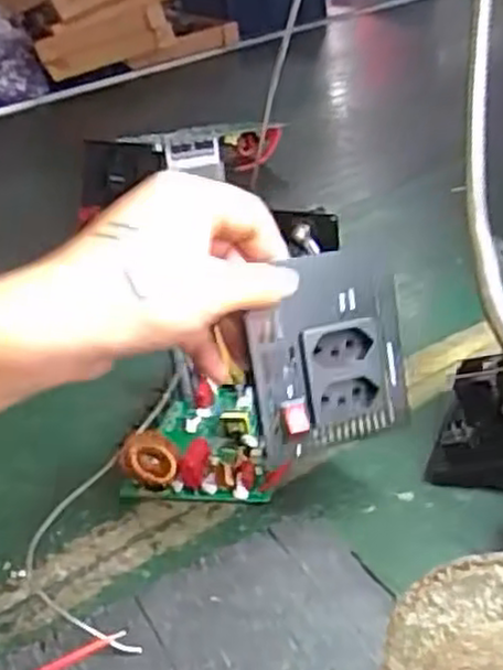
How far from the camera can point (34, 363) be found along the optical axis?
0.318m

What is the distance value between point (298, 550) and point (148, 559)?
8.8 centimetres

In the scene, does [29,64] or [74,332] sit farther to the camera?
[29,64]

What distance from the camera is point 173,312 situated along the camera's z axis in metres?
0.330

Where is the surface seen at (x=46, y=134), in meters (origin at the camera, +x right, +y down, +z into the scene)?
(-0.345, -0.334, 1.441)

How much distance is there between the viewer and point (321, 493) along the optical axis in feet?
1.534

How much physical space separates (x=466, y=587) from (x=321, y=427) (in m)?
0.211

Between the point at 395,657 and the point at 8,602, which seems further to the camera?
the point at 8,602

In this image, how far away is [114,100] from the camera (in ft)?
4.831

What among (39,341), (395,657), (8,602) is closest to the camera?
(395,657)

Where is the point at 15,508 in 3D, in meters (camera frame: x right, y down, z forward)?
(-0.158, 0.118, 0.540)

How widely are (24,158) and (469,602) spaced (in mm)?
1364

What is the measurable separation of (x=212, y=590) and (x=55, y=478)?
184 mm

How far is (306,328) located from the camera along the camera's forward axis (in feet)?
1.317

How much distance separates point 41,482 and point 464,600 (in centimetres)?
40.0

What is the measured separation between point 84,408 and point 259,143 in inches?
19.71

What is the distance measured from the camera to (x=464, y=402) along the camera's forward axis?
461 millimetres

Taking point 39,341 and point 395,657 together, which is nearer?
point 395,657

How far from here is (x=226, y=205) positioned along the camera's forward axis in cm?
37.1

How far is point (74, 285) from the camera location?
0.324 meters

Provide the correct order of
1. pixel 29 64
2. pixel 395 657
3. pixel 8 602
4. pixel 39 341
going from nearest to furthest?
pixel 395 657 < pixel 39 341 < pixel 8 602 < pixel 29 64

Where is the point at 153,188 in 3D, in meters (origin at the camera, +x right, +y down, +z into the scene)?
(-0.040, -0.059, 0.347)

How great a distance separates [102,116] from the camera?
146.8cm
